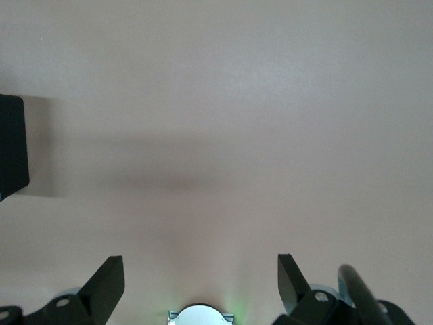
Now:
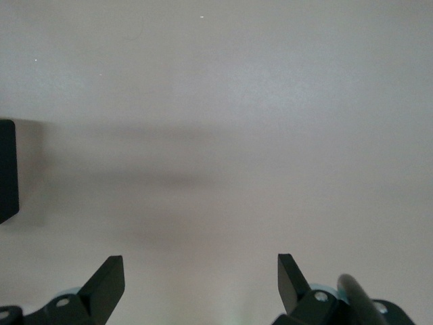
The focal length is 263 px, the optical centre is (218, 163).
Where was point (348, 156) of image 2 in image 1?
[334, 121]
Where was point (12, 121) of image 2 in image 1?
[20, 98]
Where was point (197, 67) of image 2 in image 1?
[192, 41]
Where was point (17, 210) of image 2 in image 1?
[28, 182]
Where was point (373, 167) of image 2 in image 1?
[359, 132]
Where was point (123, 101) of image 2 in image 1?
[124, 75]
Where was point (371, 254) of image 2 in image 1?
[359, 214]
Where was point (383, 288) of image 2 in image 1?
[371, 246]
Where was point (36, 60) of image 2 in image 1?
[41, 39]
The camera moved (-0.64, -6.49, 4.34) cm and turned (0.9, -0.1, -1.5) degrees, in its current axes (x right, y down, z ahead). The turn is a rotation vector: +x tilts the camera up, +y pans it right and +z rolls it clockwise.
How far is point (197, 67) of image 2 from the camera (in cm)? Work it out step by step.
Same point in image 1: (192, 41)
Lens distortion: small
Corrected for the turn = (192, 41) rotated by (-0.9, 0.1, 1.5) degrees = (196, 45)
Shift in y = 45 - 67 = -22 px
Pixels from centre = 45 - 163 = -118 px
Depth = (focal length * move down - pixels from centre * move ahead) / shift = (263 * (-6.49) - (-118) * 4.34) / (-22) = (-1706.87 - (-512.12)) / (-22) = -1194.75 / (-22) = 54.3 cm
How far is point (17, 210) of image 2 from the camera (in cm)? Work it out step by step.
Same point in image 1: (28, 182)
Lens distortion: small
Corrected for the turn = (28, 182) rotated by (-0.9, 0.1, 1.5) degrees = (28, 181)
Shift in y = 181 - 210 = -29 px
Pixels from centre = 181 - 163 = 18 px
Depth = (focal length * move down - pixels from centre * move ahead) / shift = (263 * (-6.49) - 18 * 4.34) / (-29) = (-1706.87 - 78.12) / (-29) = -1784.99 / (-29) = 61.6 cm
